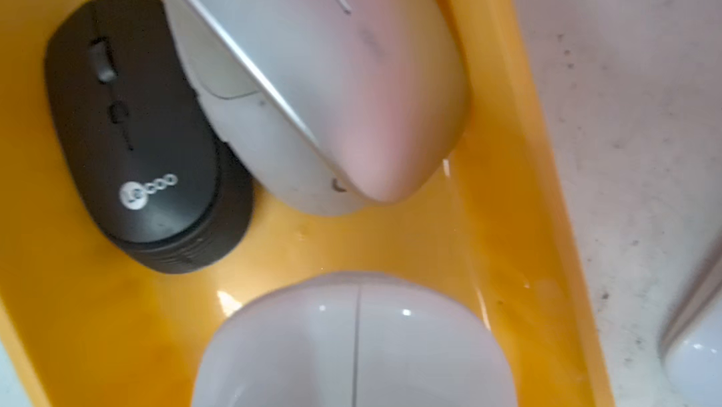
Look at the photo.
(1) Estimate the distance between the camera and the black mouse.
[A] 8.8cm
[B] 16.1cm
[C] 29.5cm
Solution: B
(2) gripper aperture needed for the black mouse?
[A] 3.2cm
[B] 5.5cm
[C] 1.9cm
Solution: B
